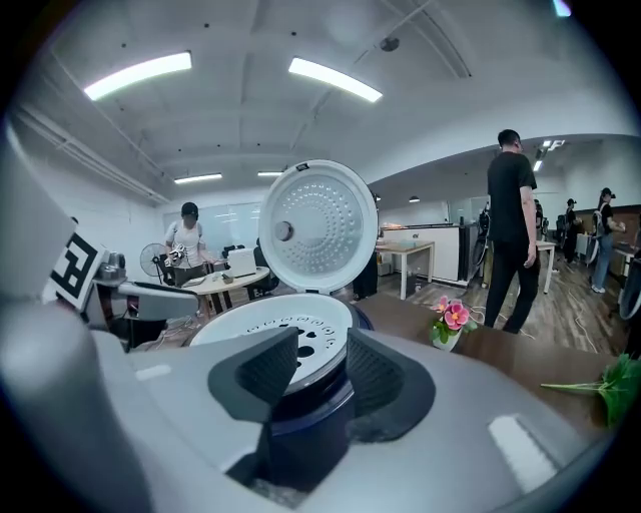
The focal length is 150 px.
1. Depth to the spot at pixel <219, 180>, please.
Around 417.8 centimeters.
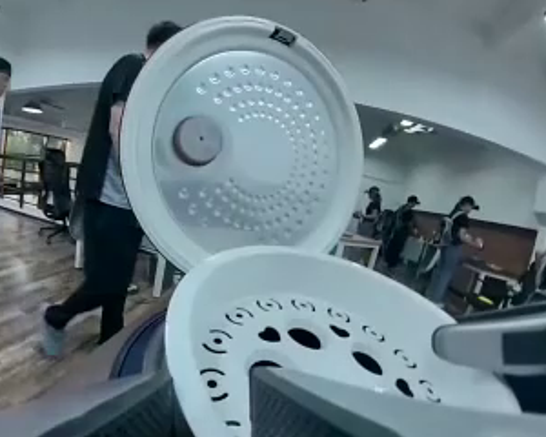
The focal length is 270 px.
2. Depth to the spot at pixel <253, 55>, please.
Around 24.8 centimeters.
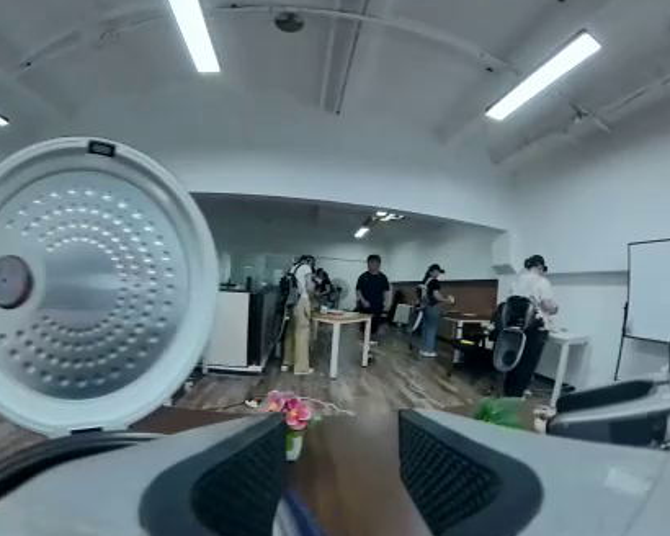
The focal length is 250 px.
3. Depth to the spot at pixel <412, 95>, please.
Around 257.8 centimeters.
